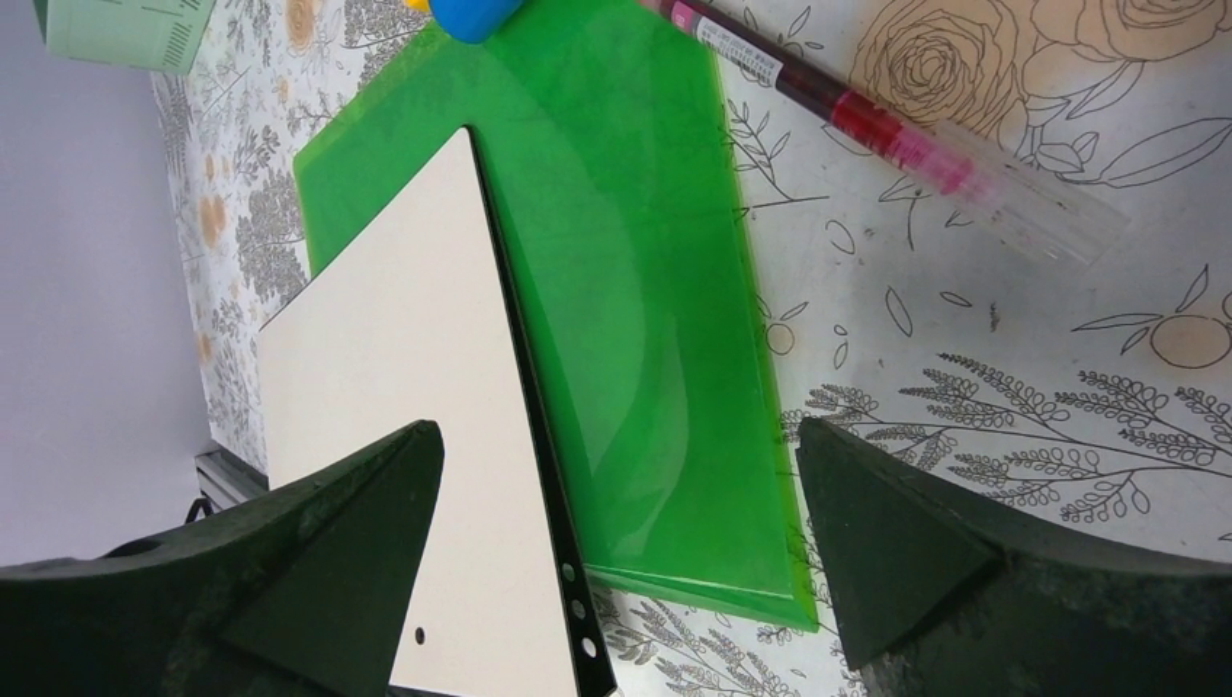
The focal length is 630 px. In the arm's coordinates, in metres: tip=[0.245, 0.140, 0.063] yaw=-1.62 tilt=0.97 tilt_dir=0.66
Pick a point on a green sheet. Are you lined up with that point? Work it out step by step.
Green sheet: pixel (587, 98)
Where the gripper would land if it went straight down: (753, 388)
Error right in the picture ≈ -0.070 m
Error up in the picture ≈ 0.093 m
Picture right, in the arm's axes = (cos(yaw), sin(yaw)) = (cos(-1.62), sin(-1.62)) = (-0.049, -0.999)
Picture up, in the arm's axes = (-sin(yaw), cos(yaw)) = (0.999, -0.049)
Move = error right · picture right + error up · picture up = -0.070 · (-0.049, -0.999) + 0.093 · (0.999, -0.049) = (0.096, 0.065) m
New position = tip + move = (0.245, 0.140) + (0.096, 0.065) = (0.341, 0.205) m
Length of the move = √(0.096² + 0.065²) = 0.116 m
Lined up (within 0.02 m)? 0.116 ≥ 0.02, so no
